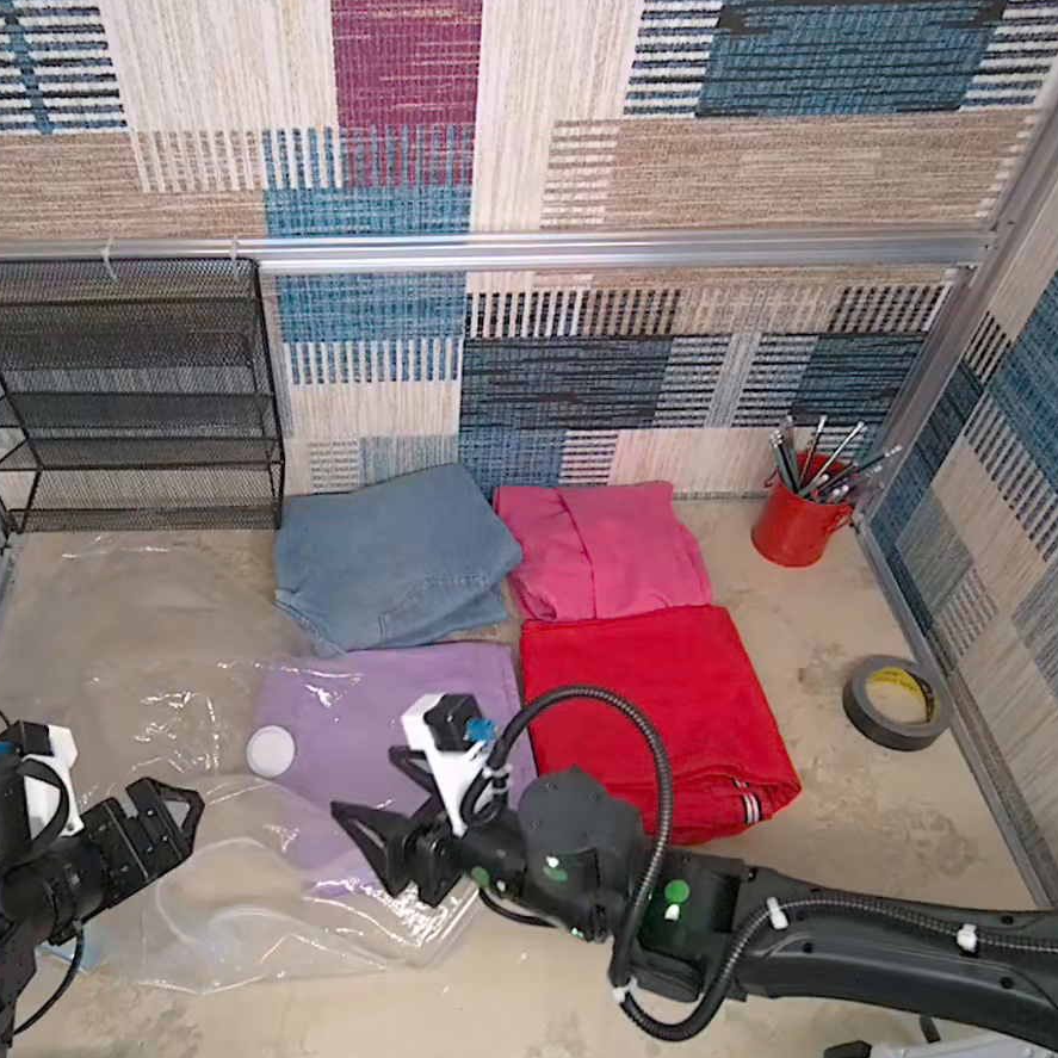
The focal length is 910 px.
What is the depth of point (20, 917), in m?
0.518
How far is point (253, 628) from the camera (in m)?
1.058
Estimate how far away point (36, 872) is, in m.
0.579
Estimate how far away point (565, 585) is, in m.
1.067
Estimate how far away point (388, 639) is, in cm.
105.3
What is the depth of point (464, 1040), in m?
0.827
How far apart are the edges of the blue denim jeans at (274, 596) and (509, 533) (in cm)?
29.5
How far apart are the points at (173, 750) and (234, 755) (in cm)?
6.4
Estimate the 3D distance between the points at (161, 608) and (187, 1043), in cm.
50.4
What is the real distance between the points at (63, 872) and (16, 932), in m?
0.092
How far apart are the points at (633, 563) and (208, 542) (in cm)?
54.9
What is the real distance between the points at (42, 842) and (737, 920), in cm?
44.2
